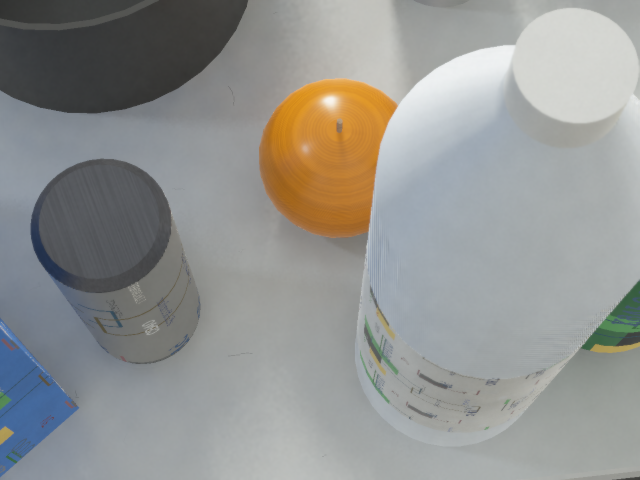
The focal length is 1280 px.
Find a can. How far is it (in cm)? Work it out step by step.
Pixel: (117, 258)
Edges: (67, 299), (174, 222)
Size in the image = sqrt((174 - 67)^2 + (299 - 222)^2) = 132 px
Real size: about 5.3 cm
Distance = focal length * real size / size in the image = 1280 * 5.3 / 132 = 51.4 cm
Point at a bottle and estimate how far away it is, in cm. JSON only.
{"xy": [500, 227], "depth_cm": 34.3}
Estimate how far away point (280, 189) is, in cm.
57.3
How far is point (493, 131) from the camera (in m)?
0.329
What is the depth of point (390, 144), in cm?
37.7
